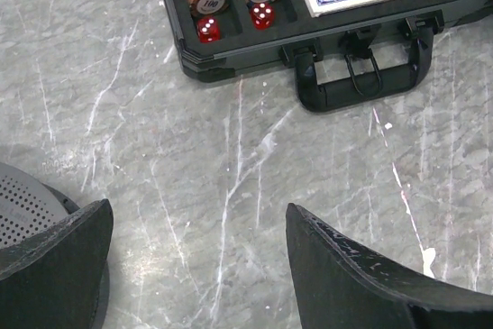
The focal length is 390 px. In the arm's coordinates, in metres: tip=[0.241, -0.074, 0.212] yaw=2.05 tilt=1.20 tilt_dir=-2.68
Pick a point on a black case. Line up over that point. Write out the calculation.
Black case: pixel (443, 3)
Where the gripper would land: (194, 255)
Error right in the picture ≈ 0.225 m
Error up in the picture ≈ 0.227 m
Picture right, in the arm's axes = (cos(yaw), sin(yaw)) = (cos(2.05), sin(2.05)) = (-0.461, 0.887)
Picture up, in the arm's axes = (-sin(yaw), cos(yaw)) = (-0.887, -0.461)
Move = error right × picture right + error up × picture up = 0.225 × (-0.461, 0.887) + 0.227 × (-0.887, -0.461) = (-0.305, 0.095) m
Goal = tip + move = (0.241, -0.074) + (-0.305, 0.095) = (-0.064, 0.021) m
Length of the move = √((-0.305)² + 0.095²) = 0.319 m
Already lined up (within 0.02 m)? 0.319 ≥ 0.02, so no
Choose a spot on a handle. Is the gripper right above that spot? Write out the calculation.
Handle: pixel (324, 97)
Where the gripper would land: (194, 255)
Error right in the picture ≈ 0.118 m
Error up in the picture ≈ 0.144 m
Picture right, in the arm's axes = (cos(yaw), sin(yaw)) = (cos(2.05), sin(2.05)) = (-0.461, 0.887)
Picture up, in the arm's axes = (-sin(yaw), cos(yaw)) = (-0.887, -0.461)
Move = error right × picture right + error up × picture up = 0.118 × (-0.461, 0.887) + 0.144 × (-0.887, -0.461) = (-0.182, 0.038) m
Goal = tip + move = (0.241, -0.074) + (-0.182, 0.038) = (0.059, -0.036) m
Length of the move = √((-0.182)² + 0.038²) = 0.186 m
Lined up (within 0.02 m)? 0.186 ≥ 0.02, so no
